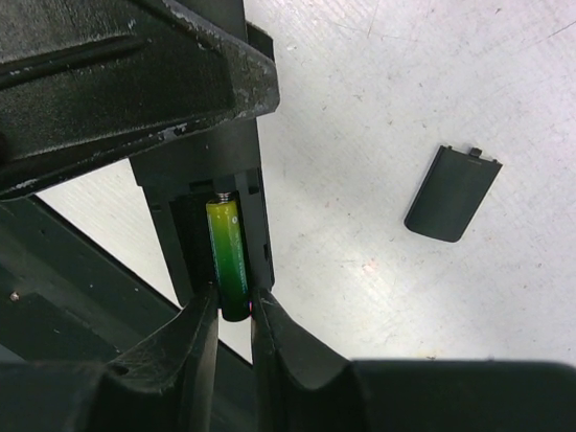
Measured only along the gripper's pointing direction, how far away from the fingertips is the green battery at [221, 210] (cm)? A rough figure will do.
1cm
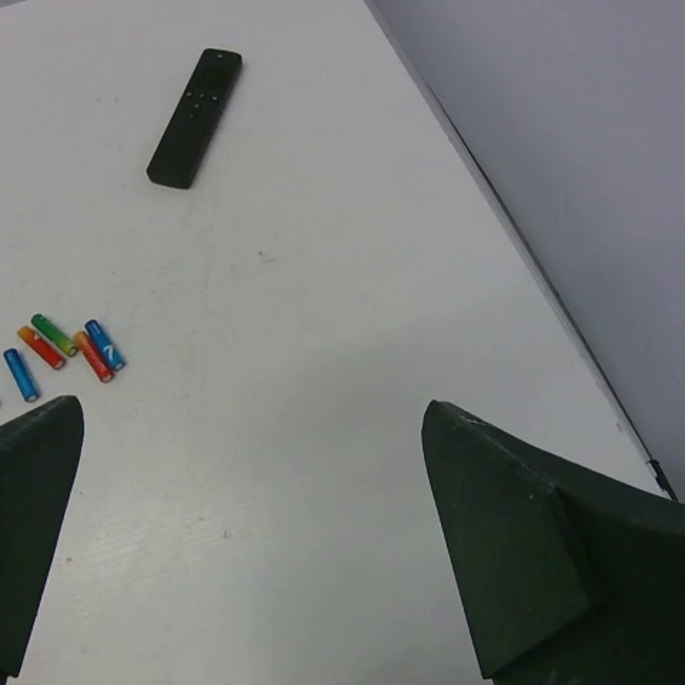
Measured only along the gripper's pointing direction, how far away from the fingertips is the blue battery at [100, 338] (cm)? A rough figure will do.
18cm
